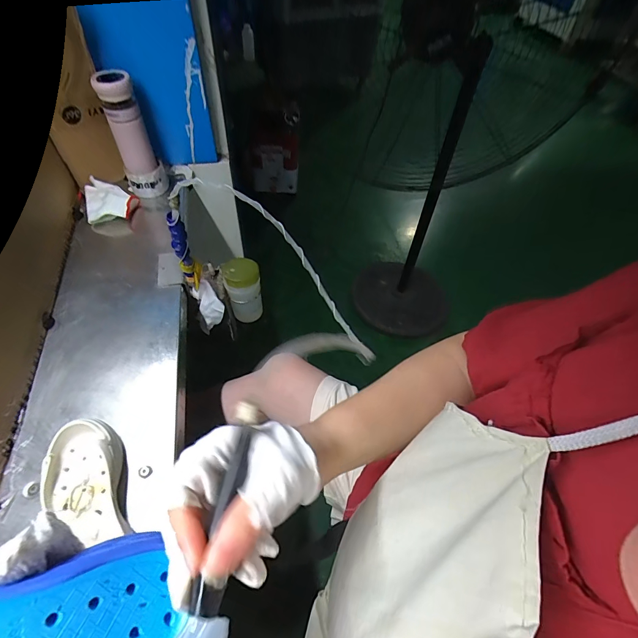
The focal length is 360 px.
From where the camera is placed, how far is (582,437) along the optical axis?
0.174 m

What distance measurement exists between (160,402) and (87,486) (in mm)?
134

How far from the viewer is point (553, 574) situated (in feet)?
0.576

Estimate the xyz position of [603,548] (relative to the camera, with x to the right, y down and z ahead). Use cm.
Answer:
(12.9, 10.5, 16.7)

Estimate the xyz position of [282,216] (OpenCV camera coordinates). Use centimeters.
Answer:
(-25.0, -68.5, 243.9)

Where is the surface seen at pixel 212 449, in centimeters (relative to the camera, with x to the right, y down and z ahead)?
(-6.6, 8.1, 22.0)

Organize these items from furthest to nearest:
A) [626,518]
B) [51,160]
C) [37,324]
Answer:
[51,160] → [37,324] → [626,518]

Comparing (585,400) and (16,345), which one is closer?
(585,400)

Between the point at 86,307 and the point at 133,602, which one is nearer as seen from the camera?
the point at 133,602

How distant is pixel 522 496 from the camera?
17.4 centimetres

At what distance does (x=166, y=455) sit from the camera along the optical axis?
18.74 inches

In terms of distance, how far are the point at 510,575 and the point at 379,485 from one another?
117 millimetres

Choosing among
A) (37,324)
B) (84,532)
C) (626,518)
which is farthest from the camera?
(37,324)

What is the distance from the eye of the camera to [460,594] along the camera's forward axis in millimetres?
170

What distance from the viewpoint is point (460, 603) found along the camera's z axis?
168 millimetres

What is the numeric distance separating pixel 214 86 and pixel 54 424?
2.466 ft

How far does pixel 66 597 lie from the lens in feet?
0.603

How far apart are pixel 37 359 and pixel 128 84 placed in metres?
0.532

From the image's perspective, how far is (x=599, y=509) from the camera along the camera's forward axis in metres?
0.170

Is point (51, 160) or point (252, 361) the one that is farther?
point (252, 361)

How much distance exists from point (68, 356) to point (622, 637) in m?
0.672

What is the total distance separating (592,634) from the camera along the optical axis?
0.160 meters

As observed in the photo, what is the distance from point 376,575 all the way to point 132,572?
14.7 cm
